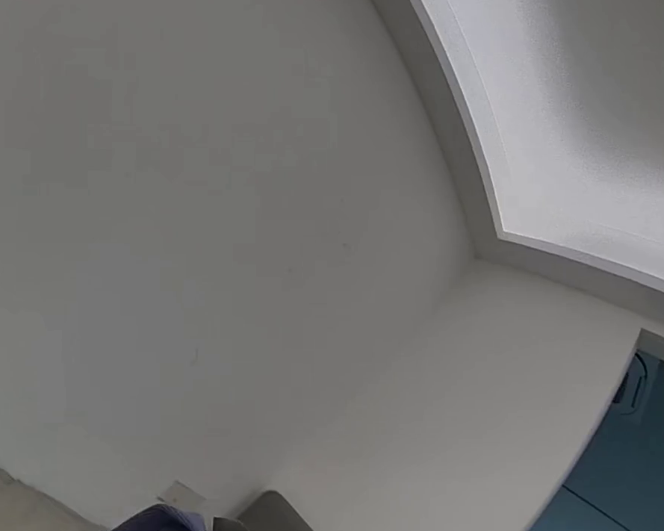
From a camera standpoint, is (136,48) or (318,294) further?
(318,294)

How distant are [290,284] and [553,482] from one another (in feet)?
3.43

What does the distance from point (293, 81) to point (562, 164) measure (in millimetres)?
1169

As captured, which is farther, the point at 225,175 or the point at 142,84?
the point at 225,175

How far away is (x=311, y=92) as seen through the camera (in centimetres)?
123.6

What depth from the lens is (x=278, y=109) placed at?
3.863ft

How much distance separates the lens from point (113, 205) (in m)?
0.94

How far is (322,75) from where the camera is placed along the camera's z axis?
1.25 metres

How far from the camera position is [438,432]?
1.42 m

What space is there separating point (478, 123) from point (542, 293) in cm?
70.5

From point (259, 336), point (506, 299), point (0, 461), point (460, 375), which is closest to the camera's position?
point (0, 461)

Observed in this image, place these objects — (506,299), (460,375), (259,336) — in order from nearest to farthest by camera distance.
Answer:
1. (259,336)
2. (460,375)
3. (506,299)

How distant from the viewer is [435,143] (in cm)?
162.0

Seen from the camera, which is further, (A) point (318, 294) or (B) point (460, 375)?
(B) point (460, 375)

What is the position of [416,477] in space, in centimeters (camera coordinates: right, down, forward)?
(32.0, 69.0, 131.8)

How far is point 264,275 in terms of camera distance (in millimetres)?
1259

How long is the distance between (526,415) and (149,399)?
1.24m

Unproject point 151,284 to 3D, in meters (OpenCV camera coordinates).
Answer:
(-0.468, 0.041, 1.040)

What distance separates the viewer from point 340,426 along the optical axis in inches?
62.34

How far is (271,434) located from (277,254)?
0.65 meters

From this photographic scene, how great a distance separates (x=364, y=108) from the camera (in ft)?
4.50

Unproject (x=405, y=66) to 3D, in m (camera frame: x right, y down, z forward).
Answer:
(0.308, -0.739, 1.505)

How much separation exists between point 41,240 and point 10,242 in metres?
0.08
